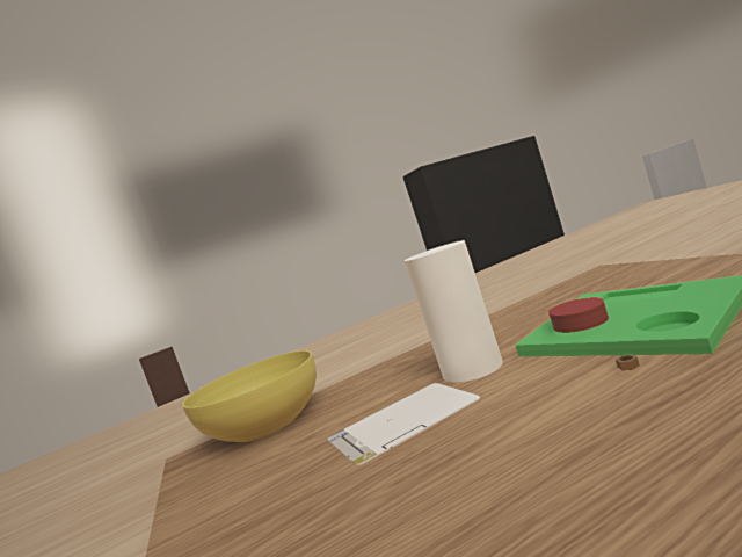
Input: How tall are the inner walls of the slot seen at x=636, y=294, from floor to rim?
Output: 0.4 cm
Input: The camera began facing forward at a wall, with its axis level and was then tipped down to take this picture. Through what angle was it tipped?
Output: 5°
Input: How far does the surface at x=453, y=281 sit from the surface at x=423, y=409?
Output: 8.5 cm
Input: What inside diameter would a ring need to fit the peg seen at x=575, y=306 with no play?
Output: 3.7 cm
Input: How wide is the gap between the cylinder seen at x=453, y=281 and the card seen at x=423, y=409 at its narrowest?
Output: 0.7 cm
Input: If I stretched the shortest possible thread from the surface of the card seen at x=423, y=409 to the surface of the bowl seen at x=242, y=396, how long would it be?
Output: 4.4 cm
